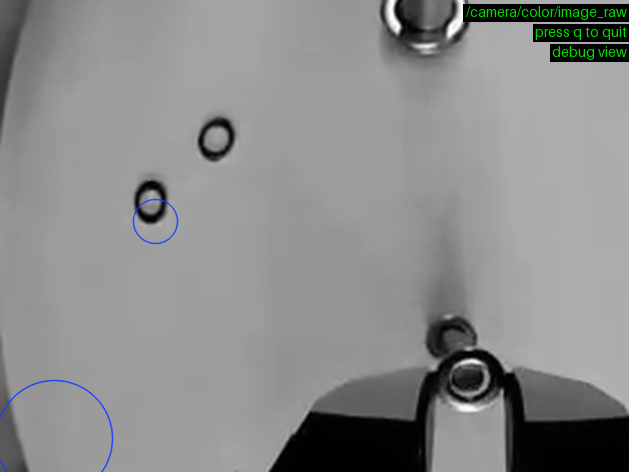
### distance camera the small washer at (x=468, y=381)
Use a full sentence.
The distance between the lens and the small washer at (x=468, y=381) is 116 mm.

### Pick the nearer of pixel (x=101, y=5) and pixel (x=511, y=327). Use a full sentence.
Of pixel (x=511, y=327) and pixel (x=101, y=5), the one nearer the lens is pixel (x=511, y=327).

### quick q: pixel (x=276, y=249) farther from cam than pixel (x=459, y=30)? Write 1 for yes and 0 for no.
1

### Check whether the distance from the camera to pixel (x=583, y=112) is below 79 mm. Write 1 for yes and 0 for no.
0

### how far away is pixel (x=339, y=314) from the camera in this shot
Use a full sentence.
The distance between the lens and pixel (x=339, y=314) is 190 mm.

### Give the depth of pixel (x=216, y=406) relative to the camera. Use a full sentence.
Judging by eye, pixel (x=216, y=406) is 202 mm from the camera.

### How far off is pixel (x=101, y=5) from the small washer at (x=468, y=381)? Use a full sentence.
The distance from the small washer at (x=468, y=381) to pixel (x=101, y=5) is 252 mm.

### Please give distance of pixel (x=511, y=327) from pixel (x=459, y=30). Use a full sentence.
The straight-line distance between pixel (x=511, y=327) and pixel (x=459, y=30) is 122 mm.

